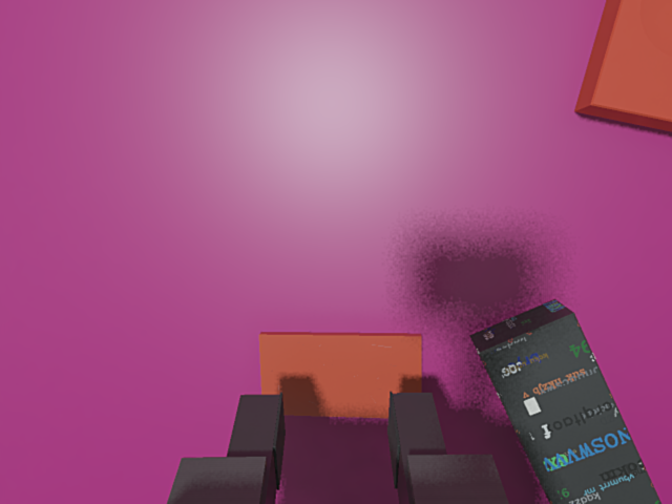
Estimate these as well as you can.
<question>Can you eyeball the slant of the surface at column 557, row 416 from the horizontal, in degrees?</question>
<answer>0</answer>
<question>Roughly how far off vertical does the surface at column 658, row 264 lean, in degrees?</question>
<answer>90</answer>
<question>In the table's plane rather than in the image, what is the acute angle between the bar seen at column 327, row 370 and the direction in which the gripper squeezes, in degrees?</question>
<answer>1</answer>
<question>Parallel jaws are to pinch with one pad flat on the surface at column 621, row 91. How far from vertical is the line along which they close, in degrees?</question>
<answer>0</answer>
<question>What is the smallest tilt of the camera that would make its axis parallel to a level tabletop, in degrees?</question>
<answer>80</answer>
